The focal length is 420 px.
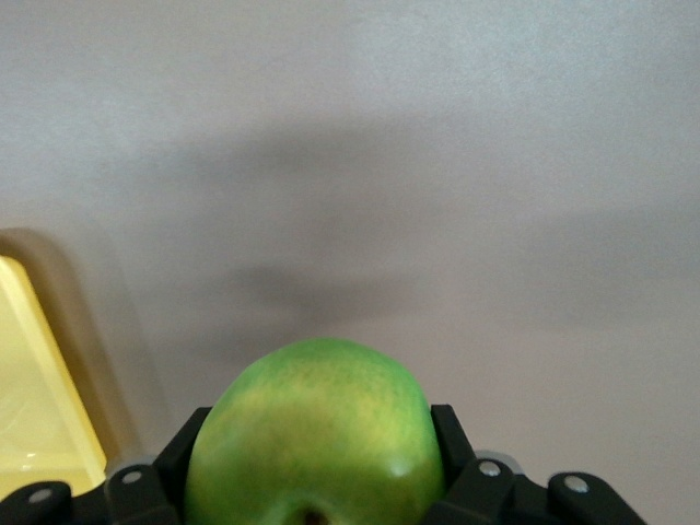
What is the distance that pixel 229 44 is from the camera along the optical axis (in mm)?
254

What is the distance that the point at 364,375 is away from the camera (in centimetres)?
12.4

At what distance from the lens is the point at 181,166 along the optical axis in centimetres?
28.5

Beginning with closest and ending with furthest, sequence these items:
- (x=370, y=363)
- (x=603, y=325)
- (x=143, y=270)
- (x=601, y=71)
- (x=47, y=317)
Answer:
(x=370, y=363) → (x=601, y=71) → (x=603, y=325) → (x=143, y=270) → (x=47, y=317)

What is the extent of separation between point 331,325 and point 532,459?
0.661 feet

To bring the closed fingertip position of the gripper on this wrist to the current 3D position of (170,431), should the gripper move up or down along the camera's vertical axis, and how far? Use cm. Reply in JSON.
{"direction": "down", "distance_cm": 9.1}

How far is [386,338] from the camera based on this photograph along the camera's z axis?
0.32 metres

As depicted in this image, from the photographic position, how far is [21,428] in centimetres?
38.8

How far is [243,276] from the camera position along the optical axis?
1.021ft

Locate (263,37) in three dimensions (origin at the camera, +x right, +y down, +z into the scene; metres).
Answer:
(-0.053, -0.135, 0.250)

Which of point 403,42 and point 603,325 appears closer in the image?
point 403,42

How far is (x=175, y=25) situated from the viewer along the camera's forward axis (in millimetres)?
253

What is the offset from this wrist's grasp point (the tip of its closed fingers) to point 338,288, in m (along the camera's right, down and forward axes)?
(0.001, -0.042, 0.142)

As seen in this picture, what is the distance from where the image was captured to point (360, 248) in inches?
11.52

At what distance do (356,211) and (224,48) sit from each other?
0.13 meters

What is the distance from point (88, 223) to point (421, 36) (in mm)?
264

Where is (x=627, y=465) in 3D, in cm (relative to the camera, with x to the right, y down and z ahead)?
(22.1, 16.2, 33.7)

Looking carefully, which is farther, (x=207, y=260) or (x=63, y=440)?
(x=63, y=440)

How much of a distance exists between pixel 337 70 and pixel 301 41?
2.7 cm

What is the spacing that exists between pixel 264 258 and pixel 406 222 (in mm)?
104

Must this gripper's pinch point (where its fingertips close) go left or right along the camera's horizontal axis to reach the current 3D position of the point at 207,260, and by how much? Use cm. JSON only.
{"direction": "left", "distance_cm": 9.6}

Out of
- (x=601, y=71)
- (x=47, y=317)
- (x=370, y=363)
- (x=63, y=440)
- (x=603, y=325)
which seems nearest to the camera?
(x=370, y=363)

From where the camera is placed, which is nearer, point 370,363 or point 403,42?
point 370,363

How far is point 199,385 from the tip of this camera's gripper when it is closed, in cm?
22.7

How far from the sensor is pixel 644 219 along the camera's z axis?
0.868 ft

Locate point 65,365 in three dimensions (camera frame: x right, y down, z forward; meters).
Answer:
(-0.235, 0.083, 0.343)

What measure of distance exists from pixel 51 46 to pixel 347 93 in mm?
190
